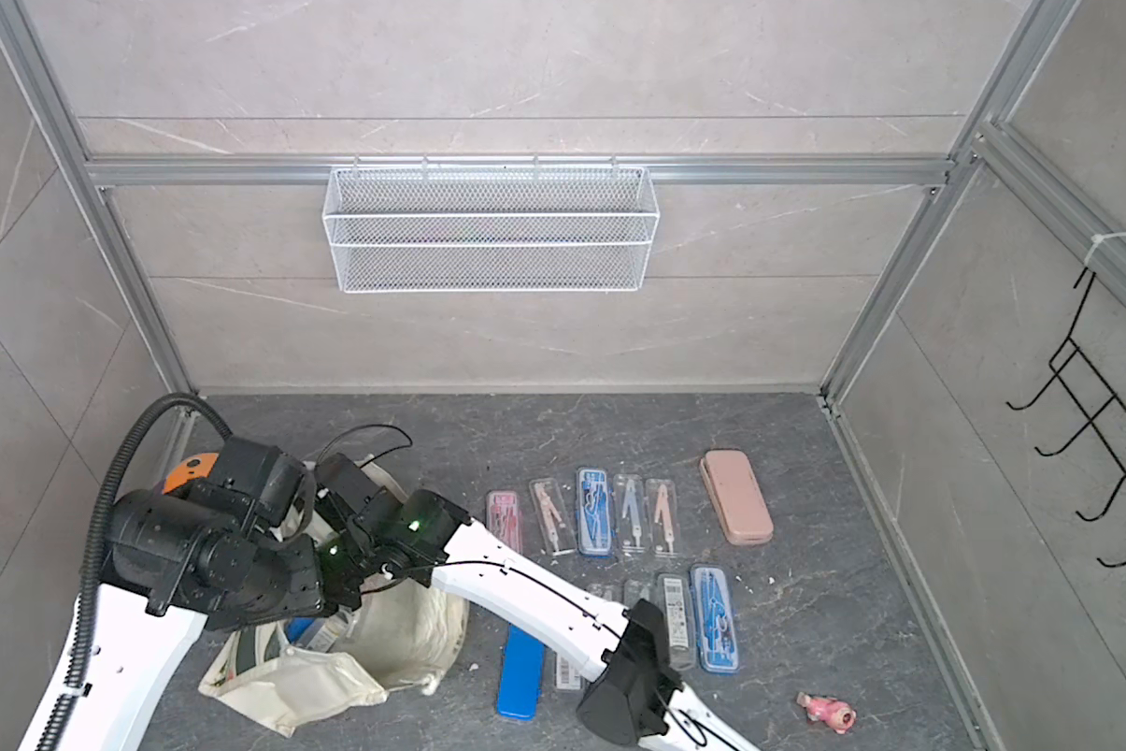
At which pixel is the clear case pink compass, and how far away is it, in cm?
(559, 530), 102.8 cm
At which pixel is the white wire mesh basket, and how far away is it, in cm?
(372, 217), 92.5 cm
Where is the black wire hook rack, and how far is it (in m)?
(1071, 369), 0.788 m
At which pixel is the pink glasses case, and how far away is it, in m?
(738, 497), 1.063 m
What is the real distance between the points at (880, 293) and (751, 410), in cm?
26.8
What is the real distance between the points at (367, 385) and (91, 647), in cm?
88.9
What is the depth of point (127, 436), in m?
0.461
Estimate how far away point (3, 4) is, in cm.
77.1
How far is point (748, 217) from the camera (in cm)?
101.4
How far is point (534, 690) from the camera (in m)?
0.872
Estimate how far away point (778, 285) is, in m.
1.101
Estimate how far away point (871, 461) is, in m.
1.193
